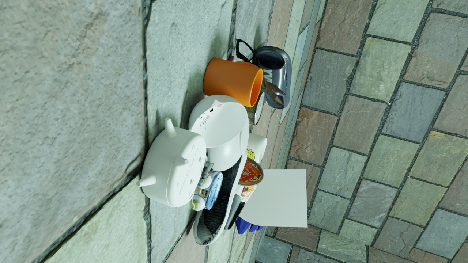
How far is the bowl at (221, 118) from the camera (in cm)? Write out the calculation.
Edge pixels: (244, 107), (206, 147)
True span across the view ≈ 10.4 cm
Apparent span = √((244 − 206)² + (147 − 107)²) = 55 px
Focal length ≈ 340 px
Distance = focal length × true span / apparent span = 340 × 10.4 / 55 = 64.3 cm
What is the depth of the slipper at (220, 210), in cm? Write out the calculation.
Edge pixels: (242, 154), (212, 243)
True span across the view ≈ 23.3 cm
Apparent span = √((242 − 212)² + (243 − 154)²) = 94 px
Distance = focal length × true span / apparent span = 340 × 23.3 / 94 = 84.3 cm
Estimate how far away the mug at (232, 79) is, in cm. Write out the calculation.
Edge pixels: (204, 72), (260, 88)
True span across the view ≈ 11.7 cm
Apparent span = √((260 − 204)² + (88 − 72)²) = 58 px
Distance = focal length × true span / apparent span = 340 × 11.7 / 58 = 68.6 cm
